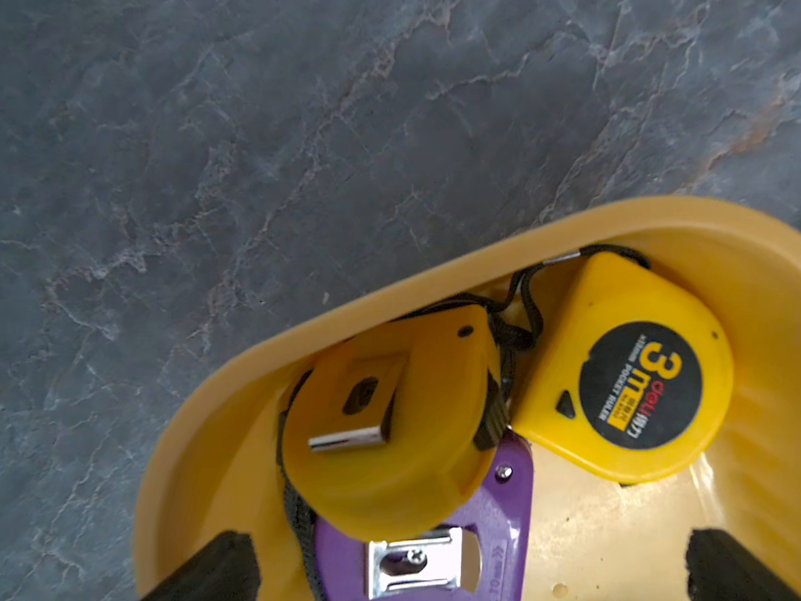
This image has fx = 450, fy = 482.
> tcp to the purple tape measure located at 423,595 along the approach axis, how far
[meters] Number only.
0.021
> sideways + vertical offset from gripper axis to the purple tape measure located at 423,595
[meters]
left: 0.011, down: 0.044
